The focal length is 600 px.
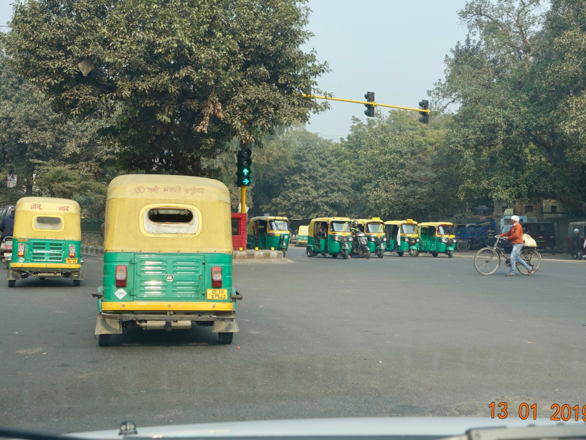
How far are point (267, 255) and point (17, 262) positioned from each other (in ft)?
41.2

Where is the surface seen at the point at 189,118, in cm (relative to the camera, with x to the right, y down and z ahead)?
(-363, -355, 2118)

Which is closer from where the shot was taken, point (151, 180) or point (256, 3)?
point (151, 180)

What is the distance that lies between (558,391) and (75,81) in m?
18.8

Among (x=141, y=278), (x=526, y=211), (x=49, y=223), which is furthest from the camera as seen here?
(x=526, y=211)

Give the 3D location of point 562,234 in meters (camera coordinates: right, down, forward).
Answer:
(18.21, 0.97, 40.53)

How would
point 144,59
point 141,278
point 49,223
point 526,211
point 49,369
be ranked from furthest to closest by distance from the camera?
point 526,211
point 144,59
point 49,223
point 141,278
point 49,369

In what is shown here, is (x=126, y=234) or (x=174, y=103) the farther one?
(x=174, y=103)

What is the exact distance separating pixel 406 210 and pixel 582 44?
22803mm

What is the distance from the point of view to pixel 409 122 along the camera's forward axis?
7377 cm

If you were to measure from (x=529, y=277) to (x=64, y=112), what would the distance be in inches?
645

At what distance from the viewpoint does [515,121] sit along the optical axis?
34.5m

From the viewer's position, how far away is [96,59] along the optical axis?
1991cm

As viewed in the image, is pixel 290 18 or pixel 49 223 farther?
pixel 290 18

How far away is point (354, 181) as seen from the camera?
69.0m

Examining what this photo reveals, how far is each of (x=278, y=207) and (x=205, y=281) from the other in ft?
194

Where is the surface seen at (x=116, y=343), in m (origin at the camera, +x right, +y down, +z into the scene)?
(-2.32, 1.62, 7.93)

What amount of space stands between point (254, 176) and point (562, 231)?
32.4 metres

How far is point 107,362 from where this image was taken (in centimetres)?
673

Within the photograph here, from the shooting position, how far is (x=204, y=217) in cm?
827

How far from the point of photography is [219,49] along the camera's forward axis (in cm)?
1952

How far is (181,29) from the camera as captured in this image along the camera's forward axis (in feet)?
60.7

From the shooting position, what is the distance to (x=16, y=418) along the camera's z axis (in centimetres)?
471
